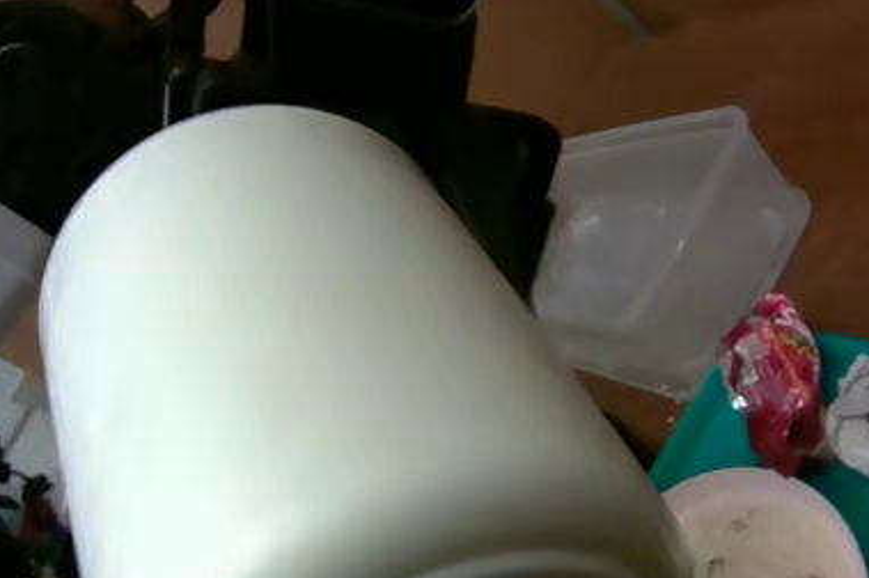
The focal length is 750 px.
### What width must the gripper clear to close on the red wrapper at (771,354), in centimetres?
To fit around the red wrapper at (771,354), the fingers should spread 5.3 centimetres.

